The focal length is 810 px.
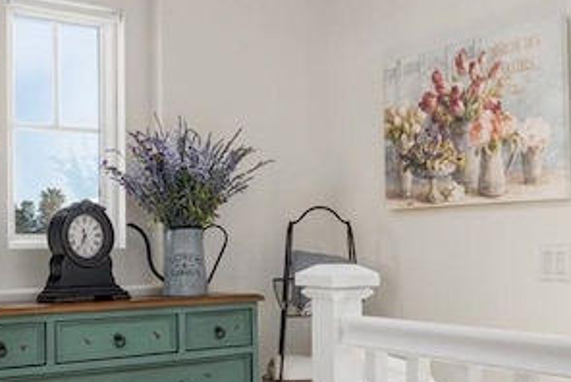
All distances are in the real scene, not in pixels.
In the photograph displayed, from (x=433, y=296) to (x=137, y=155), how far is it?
1.24m

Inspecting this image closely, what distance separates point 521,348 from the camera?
1.14 metres

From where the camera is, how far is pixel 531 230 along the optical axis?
2760mm

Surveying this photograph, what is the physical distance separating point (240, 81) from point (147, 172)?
26.5 inches

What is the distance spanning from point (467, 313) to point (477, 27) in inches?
41.1

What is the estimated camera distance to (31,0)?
10.0 ft

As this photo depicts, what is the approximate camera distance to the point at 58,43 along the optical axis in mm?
3143

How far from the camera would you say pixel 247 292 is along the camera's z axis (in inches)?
133

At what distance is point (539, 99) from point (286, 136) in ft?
3.88

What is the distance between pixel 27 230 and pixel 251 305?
856mm

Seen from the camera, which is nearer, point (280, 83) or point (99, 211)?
point (99, 211)

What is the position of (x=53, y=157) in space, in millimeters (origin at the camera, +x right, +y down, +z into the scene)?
(-867, -123, 3079)

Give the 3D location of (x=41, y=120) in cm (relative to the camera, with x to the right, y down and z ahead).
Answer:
(-90, -26, 306)

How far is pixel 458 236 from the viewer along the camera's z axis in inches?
119

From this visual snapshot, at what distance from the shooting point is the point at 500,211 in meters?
2.87

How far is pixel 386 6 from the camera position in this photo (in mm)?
3422

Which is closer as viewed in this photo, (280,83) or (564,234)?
(564,234)

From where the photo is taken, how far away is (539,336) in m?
1.13

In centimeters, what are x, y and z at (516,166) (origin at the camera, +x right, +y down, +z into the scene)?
(80, -8, 281)

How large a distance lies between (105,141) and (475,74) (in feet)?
4.67

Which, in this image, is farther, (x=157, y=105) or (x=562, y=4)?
(x=157, y=105)
